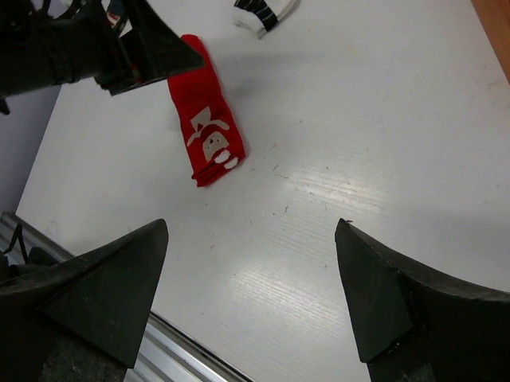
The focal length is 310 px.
(1) distance gripper fingertips→the red sock seen at (213, 141)? Roughly is fine.
Solution: approx 11 inches
